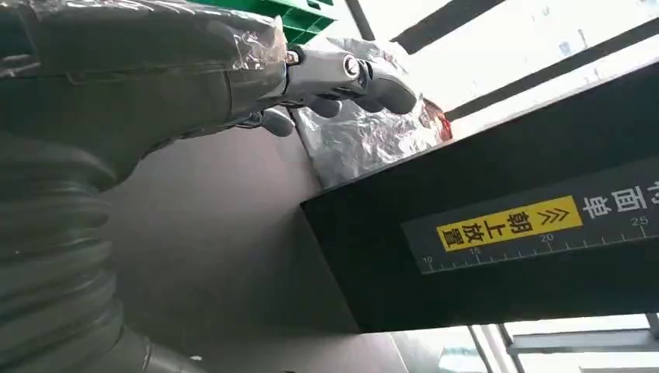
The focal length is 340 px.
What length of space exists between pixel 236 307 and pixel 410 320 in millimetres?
144

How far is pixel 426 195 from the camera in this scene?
246mm

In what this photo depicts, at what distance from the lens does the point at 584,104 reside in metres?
0.18

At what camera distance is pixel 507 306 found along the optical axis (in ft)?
0.77

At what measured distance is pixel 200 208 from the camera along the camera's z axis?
234mm

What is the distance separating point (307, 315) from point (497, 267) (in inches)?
5.80

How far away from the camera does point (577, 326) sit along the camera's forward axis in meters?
1.67

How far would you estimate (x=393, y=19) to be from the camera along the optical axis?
2.13 meters

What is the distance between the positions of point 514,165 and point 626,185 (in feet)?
0.18

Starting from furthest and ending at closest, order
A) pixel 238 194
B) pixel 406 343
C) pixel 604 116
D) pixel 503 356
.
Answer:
pixel 503 356, pixel 406 343, pixel 238 194, pixel 604 116

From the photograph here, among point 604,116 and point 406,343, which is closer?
point 604,116

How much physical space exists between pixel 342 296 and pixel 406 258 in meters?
0.08

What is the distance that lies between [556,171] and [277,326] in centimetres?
21.1

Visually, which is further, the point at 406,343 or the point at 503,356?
the point at 503,356

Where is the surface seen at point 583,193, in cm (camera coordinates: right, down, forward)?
(14.9, 0.3, 19.5)

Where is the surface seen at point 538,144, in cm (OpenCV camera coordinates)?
(12.5, -2.6, 20.1)

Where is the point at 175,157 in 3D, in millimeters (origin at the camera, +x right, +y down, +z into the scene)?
(-107, -22, 235)

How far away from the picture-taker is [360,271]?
0.29 m

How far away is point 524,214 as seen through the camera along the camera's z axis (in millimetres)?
215

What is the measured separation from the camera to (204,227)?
0.23 meters

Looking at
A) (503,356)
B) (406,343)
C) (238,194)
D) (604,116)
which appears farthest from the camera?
(503,356)

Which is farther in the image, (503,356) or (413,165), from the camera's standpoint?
(503,356)
